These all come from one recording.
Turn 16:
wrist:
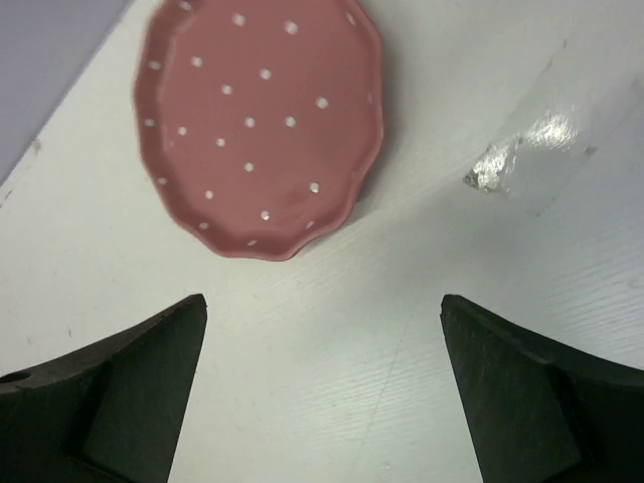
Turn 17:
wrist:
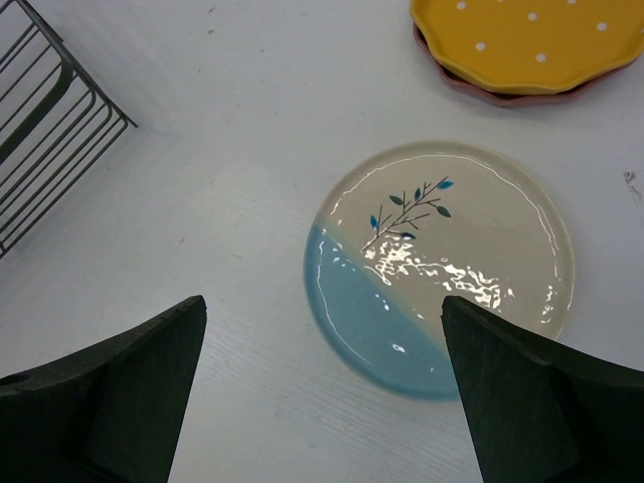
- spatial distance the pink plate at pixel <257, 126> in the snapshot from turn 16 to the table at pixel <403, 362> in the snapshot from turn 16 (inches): 7.2
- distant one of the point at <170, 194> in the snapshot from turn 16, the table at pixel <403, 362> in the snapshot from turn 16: point at <170, 194> in the snapshot from turn 16
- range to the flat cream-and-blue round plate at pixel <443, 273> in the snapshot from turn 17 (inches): 12.6
